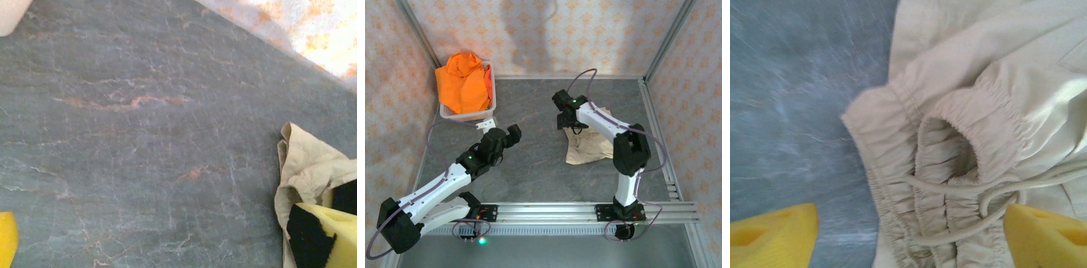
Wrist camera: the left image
[request] How far do I shift left or right to line up with the beige shorts at pixel (x=309, y=172) (centimeters)? No need to be exact.
[reply] Right by 21cm
[request] How far forward of the tool tip is the beige shorts at pixel (x=309, y=172), along the tool axis (centimeters)? No need to be exact.
[reply] 23cm
